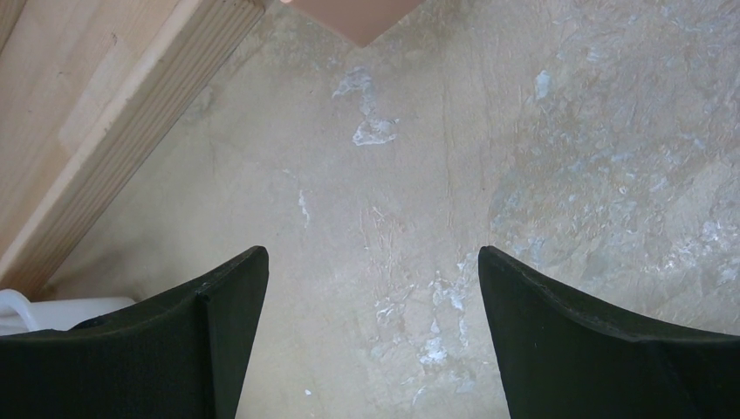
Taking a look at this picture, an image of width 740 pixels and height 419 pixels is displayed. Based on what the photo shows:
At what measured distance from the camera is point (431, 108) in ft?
0.832

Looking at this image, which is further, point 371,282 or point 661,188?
point 371,282

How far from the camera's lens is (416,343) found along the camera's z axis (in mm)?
281

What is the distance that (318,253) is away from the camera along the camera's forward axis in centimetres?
30.3

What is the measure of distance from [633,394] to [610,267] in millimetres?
192

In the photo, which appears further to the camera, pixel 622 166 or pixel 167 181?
pixel 167 181

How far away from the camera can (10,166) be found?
1.449 feet

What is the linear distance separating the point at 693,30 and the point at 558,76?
0.216ft

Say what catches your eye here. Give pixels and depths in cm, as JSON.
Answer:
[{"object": "wooden rack", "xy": [87, 105], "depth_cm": 37.5}]

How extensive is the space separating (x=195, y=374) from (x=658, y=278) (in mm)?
243

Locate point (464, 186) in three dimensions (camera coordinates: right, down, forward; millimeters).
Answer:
(58, -20, 252)

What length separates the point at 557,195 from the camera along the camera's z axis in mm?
232

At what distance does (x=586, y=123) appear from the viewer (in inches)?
8.68

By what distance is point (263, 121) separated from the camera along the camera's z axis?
1.004 feet

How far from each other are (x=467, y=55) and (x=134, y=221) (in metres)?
0.351

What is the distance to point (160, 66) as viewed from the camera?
27.6 centimetres

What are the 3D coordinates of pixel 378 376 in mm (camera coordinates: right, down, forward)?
(1, 127, 298)
